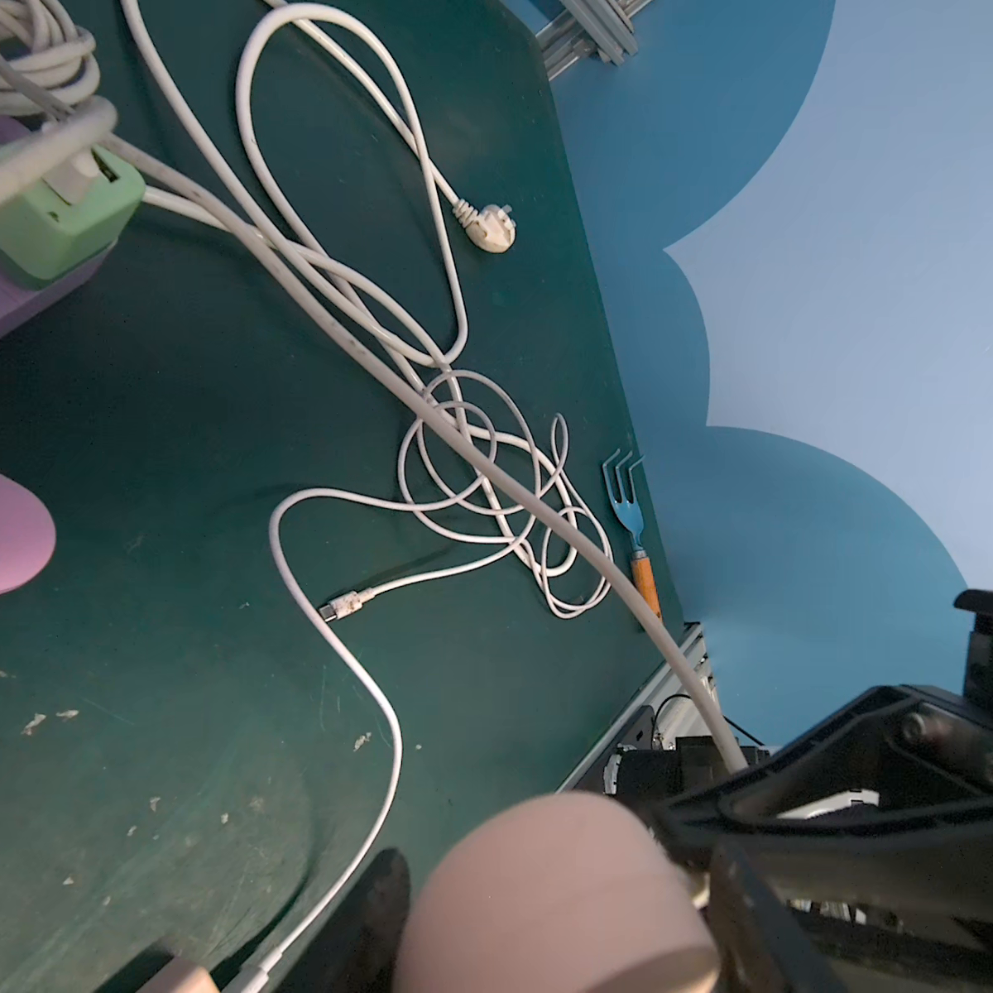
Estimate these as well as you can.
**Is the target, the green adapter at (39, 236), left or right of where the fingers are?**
Left, I think.

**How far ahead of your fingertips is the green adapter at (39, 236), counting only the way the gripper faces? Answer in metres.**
0.141m along the approach axis.

